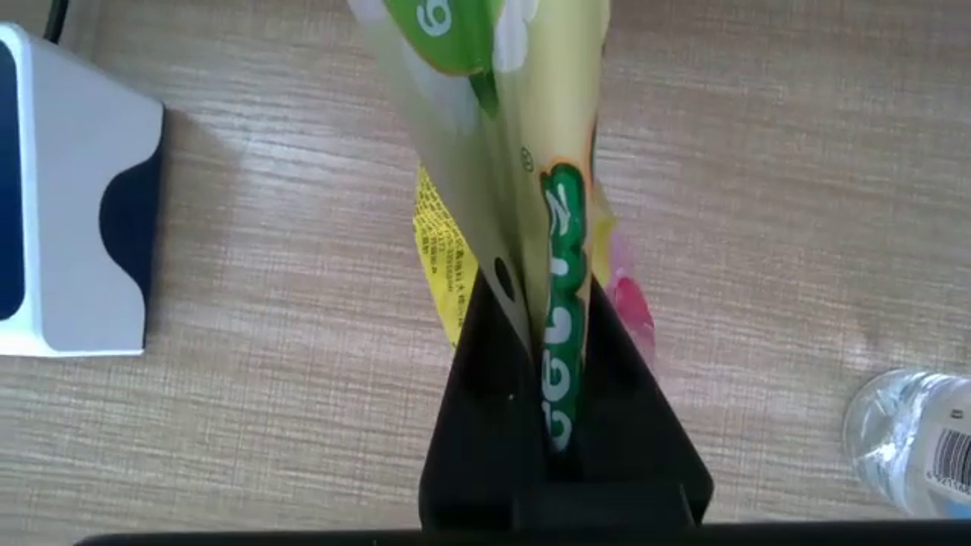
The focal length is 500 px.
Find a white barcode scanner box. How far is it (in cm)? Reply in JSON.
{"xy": [79, 123], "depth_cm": 16.9}
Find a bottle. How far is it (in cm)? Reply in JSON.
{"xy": [908, 411], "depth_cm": 18.5}
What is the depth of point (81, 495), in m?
0.208
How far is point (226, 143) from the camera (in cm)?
21.4
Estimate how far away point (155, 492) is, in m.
0.209
